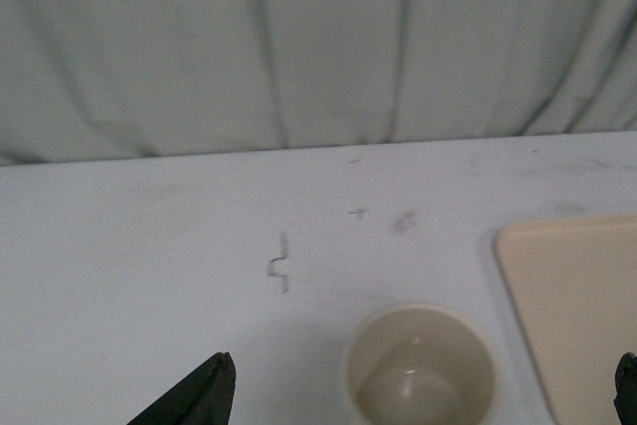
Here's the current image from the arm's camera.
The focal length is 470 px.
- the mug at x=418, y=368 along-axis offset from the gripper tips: 19 centimetres.
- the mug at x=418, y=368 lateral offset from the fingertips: Right: 3 centimetres.
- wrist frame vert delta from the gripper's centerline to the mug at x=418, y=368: Down: 18 centimetres.
